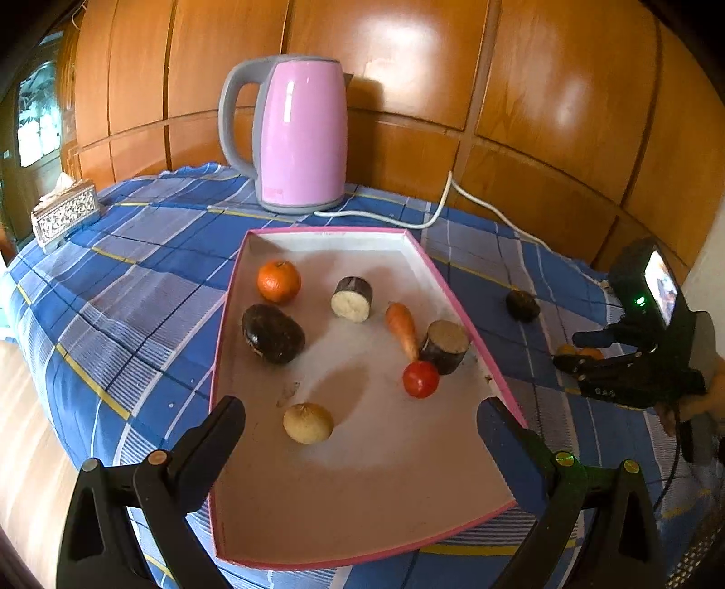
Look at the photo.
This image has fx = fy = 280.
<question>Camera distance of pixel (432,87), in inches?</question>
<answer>14.3 inches.</answer>
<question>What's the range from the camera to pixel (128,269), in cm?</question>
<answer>26.2 centimeters.</answer>
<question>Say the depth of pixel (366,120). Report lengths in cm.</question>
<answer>43.8 centimeters.</answer>
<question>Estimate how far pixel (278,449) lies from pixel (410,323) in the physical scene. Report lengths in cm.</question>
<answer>13.8 centimeters.</answer>
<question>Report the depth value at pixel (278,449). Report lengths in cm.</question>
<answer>15.1 centimeters.</answer>
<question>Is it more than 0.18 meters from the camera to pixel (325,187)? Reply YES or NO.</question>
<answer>YES.</answer>
